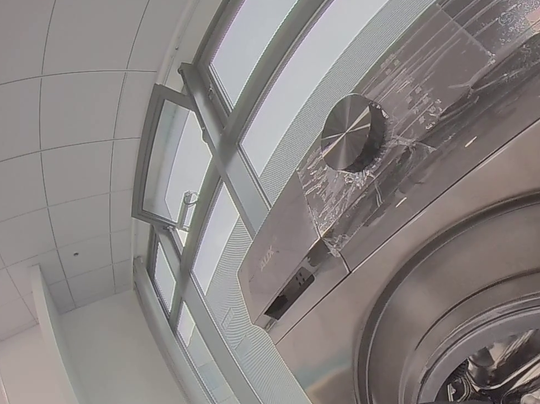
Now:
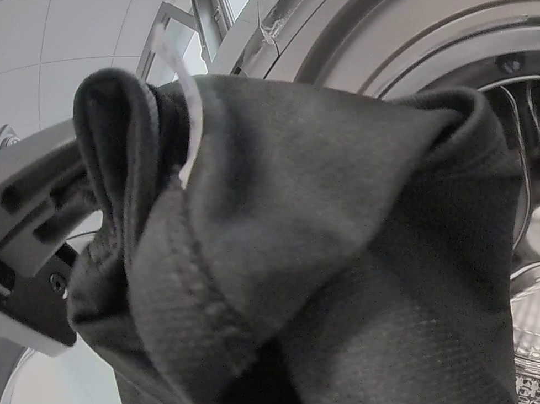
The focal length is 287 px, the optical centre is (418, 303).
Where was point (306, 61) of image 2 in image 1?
[379, 292]
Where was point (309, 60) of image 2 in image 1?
[382, 291]
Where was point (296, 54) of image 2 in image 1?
[368, 281]
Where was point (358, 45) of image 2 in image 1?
[433, 282]
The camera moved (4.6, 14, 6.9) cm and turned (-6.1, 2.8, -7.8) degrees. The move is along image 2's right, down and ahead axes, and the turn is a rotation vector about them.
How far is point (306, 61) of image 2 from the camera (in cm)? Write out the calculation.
Match in image 1: (379, 292)
Lens distortion: too large to triangulate
Depth by eye ≈ 16.7 cm
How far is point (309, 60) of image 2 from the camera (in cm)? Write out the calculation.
Match in image 1: (382, 291)
Lens distortion: too large to triangulate
Depth by eye ≈ 16.7 cm
